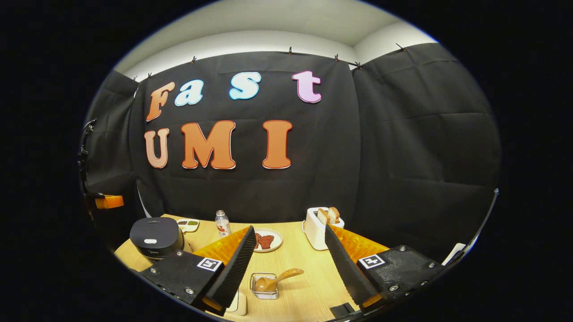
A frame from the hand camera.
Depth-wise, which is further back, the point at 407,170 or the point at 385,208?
The point at 385,208.
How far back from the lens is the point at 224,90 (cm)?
72 cm.
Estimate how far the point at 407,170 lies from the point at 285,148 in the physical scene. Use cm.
72 cm.
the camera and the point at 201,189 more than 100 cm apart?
No.
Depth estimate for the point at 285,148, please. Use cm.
83 cm.
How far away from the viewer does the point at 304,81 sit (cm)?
79 cm.
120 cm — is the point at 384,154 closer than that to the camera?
Yes.
